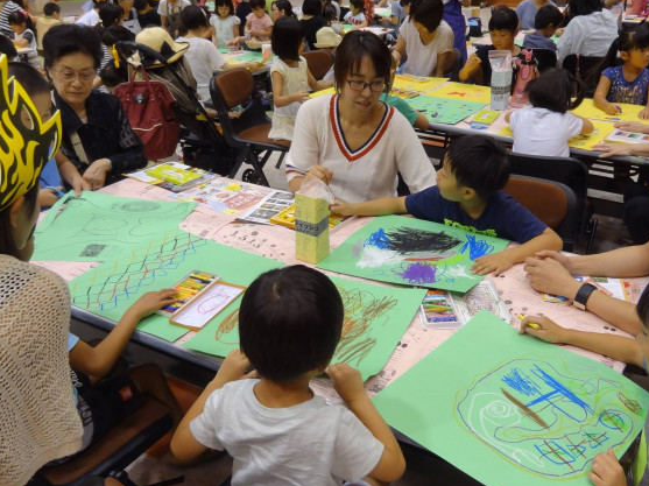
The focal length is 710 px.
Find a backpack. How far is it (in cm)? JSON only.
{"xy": [150, 115], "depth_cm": 253.6}
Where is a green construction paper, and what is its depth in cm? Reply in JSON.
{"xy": [508, 430], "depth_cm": 116.7}
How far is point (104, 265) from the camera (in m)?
1.54
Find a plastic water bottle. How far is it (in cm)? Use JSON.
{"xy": [500, 79], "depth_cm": 260.5}
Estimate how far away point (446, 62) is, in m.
3.39
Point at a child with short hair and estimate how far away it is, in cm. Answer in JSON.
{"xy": [296, 430], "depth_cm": 105.2}
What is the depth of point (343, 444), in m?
1.06
